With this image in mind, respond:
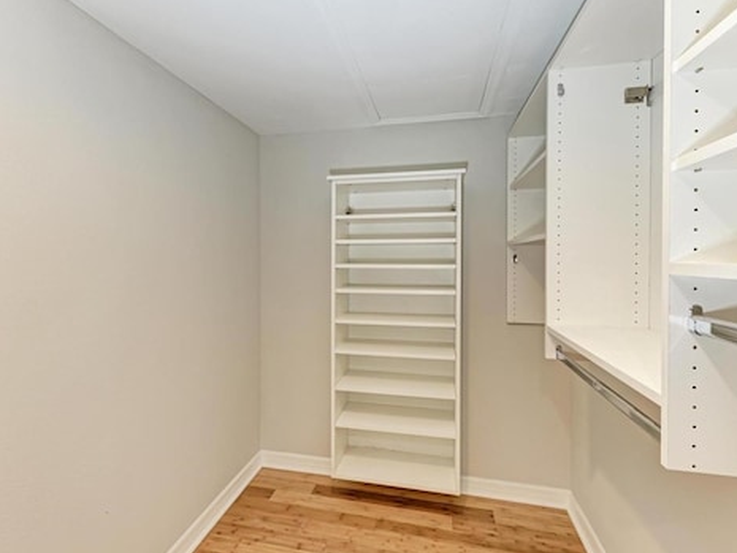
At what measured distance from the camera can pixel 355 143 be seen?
2.47 m

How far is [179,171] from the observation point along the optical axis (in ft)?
5.80

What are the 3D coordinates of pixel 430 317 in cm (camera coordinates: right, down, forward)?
(38, 25, 236)

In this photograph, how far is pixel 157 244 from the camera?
164 centimetres

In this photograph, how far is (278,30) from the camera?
1401 mm

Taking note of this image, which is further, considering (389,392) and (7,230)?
(389,392)

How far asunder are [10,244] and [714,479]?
2205 mm

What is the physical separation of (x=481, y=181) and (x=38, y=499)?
250 centimetres

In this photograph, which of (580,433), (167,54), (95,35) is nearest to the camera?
(95,35)

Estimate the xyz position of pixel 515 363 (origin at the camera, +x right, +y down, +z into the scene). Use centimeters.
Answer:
(90, 53, 236)

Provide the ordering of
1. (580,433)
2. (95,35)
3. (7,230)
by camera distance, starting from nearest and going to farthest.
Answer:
(7,230) → (95,35) → (580,433)

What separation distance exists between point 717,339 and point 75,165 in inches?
73.2

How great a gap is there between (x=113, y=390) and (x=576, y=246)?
1.94 m

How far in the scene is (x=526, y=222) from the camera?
2263 millimetres

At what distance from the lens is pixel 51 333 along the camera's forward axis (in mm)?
1181

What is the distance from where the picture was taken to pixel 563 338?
4.62 feet

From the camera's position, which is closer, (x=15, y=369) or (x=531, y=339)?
(x=15, y=369)

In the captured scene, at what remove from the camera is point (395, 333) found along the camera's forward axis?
8.38 feet

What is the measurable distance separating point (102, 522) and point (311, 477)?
4.49 feet

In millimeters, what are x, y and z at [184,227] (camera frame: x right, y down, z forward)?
(-937, -255, 1814)

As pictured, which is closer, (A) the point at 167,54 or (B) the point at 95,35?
(B) the point at 95,35

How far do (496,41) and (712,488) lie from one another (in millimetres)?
1721

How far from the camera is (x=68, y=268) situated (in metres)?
1.23
